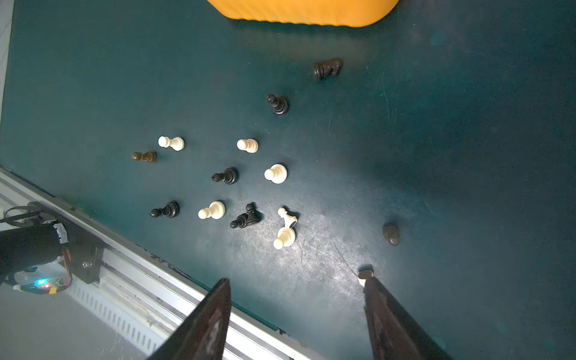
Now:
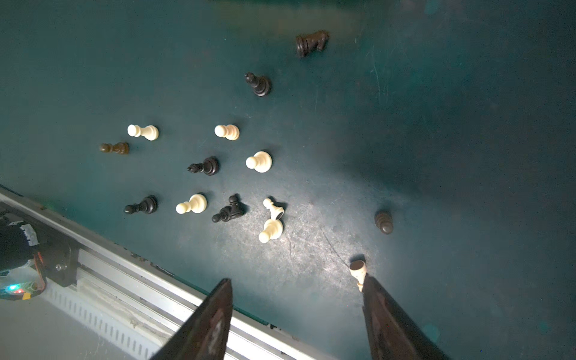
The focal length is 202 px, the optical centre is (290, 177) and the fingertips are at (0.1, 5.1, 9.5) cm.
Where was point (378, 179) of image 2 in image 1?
[386, 194]
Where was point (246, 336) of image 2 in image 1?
[257, 340]
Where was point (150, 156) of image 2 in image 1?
[175, 165]
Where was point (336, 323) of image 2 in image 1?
[344, 331]
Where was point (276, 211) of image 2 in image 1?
[290, 220]
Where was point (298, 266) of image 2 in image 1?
[309, 273]
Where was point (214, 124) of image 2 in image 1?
[236, 137]
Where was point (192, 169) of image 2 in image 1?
[215, 178]
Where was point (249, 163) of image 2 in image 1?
[268, 174]
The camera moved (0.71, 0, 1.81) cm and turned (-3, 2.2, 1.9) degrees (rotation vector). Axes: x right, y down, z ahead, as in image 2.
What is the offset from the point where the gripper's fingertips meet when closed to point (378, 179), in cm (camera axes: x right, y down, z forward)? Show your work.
Same point in image 1: (386, 194)
Lens distortion: small
Corrected for the turn = (386, 194) rotated by (3, -2.2, -1.9) degrees = (377, 180)
Parallax in x = 377 - 378 = -1 px, too small to triangulate
Depth: about 19.7 cm
Right of the camera = (x - centre x) * depth / focal length = (378 - 290) * 19.7 / 202 = 8.6 cm
Down from the camera = (y - centre y) * depth / focal length = (179 - 177) * 19.7 / 202 = 0.2 cm
From the fingertips = (right, down, depth) - fingertips = (8.6, 0.2, 19.7) - (0.1, 5.1, 9.5) = (8.5, -4.9, 10.2) cm
Between the fingers? no
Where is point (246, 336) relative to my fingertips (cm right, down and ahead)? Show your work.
Same point in image 1: (257, 340)
Lens distortion: small
Corrected for the turn = (257, 340) rotated by (3, -2.2, -1.9) degrees = (256, 325)
Parallax in y = 325 - 336 = -11 px
Pixels from centre = 325 - 177 = 148 px
Depth = (focal length * move down - pixels from centre * move ahead) / parallax = (202 * 0 - 148 * 1.81) / (-11) = (0 - 267.88) / (-11) = -267.88 / (-11) = 24.4 cm
Right of the camera: about -5.4 cm
Down from the camera: about 18.0 cm
From the fingertips = (right, down, depth) - fingertips = (-5.4, 18.0, 24.4) - (0.1, 5.1, 9.5) = (-5.5, 12.9, 14.9) cm
Between the fingers? no
